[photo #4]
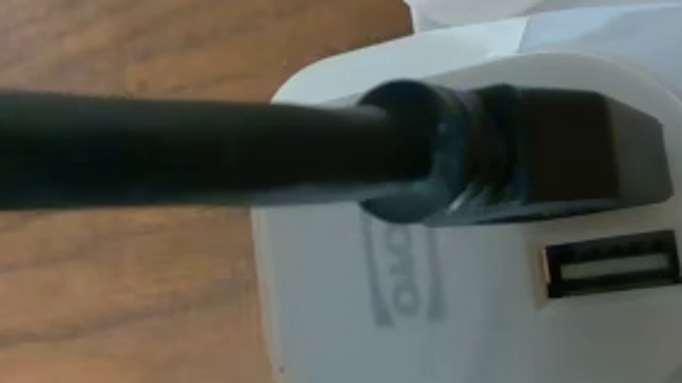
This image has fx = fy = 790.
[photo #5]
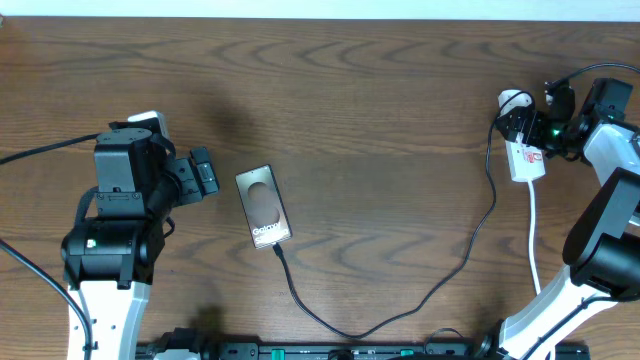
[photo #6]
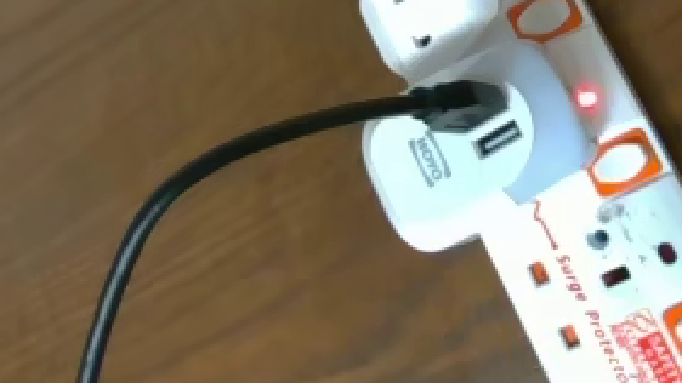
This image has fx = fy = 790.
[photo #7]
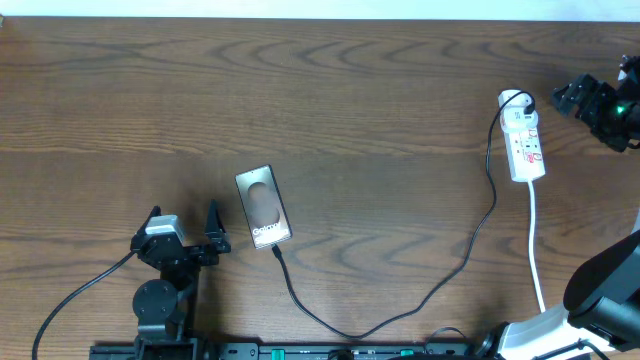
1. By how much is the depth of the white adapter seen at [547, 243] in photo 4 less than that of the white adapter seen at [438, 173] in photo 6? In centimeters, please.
15.5 cm.
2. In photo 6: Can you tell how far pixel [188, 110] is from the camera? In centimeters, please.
35.5 cm.
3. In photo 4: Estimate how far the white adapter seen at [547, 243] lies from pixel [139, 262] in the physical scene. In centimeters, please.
12.1 cm.
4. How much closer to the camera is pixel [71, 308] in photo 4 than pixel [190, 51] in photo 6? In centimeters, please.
16.3 cm.
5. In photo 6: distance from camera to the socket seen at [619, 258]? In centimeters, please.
24.1 cm.
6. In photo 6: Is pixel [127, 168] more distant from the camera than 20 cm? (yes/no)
Yes.
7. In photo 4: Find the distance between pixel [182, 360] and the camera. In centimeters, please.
17.5 cm.
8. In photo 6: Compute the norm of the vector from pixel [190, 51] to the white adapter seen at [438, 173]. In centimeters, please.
16.2 cm.
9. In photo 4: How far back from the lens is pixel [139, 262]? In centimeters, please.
18.1 cm.
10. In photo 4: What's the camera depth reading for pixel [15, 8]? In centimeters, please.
20.0 cm.
